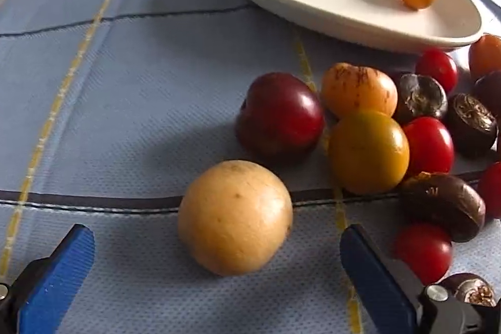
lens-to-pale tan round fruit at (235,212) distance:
99 mm
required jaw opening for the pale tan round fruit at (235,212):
42 mm
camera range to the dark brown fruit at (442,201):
93 mm
